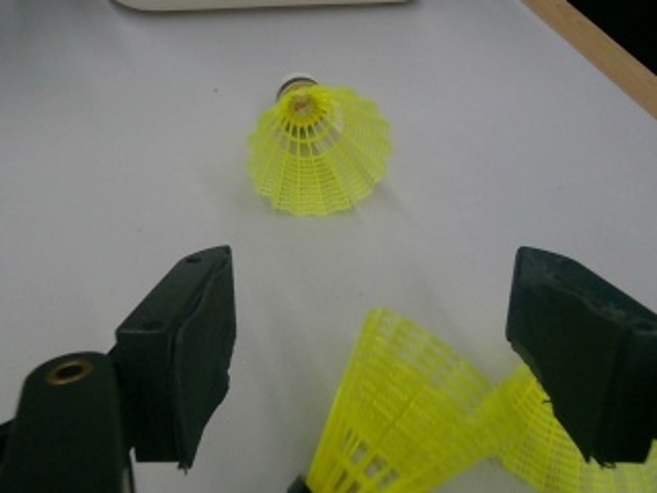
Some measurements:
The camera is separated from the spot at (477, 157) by 26.4 cm.
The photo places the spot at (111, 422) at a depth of 5.6 cm.
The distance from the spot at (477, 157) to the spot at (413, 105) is 5.2 cm.
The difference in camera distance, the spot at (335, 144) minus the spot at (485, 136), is -5.4 cm.
